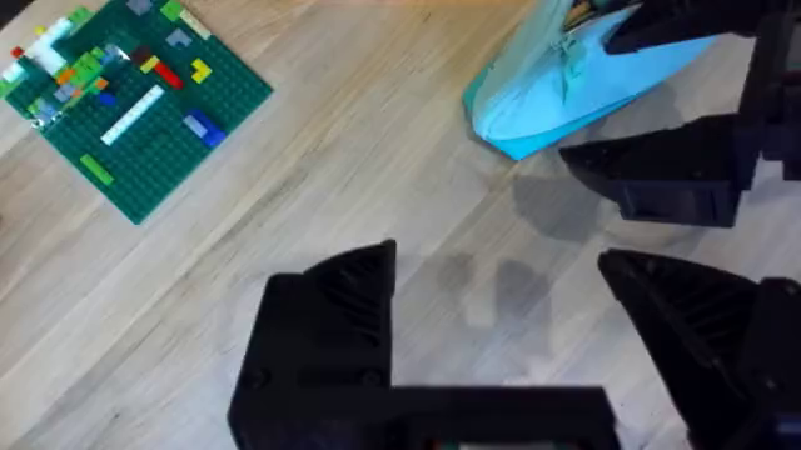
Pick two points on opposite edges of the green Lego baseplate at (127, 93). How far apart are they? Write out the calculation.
Real size: about 15.8 cm
Opposite edges: (66, 156), (197, 22)
Apparent size = sqrt((197 - 66)^2 + (156 - 22)^2) = 187 px
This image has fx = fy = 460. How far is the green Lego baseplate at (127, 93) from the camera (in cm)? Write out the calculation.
Distance = focal length * real size / apparent size = 460 * 15.8 / 187 = 38.9 cm
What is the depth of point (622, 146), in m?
0.25
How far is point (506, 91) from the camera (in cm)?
32.8
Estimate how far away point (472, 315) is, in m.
0.37
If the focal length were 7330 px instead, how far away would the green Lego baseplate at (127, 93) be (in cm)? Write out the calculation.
Distance = focal length * real size / apparent size = 7330 * 15.8 / 187 = 619.3 cm
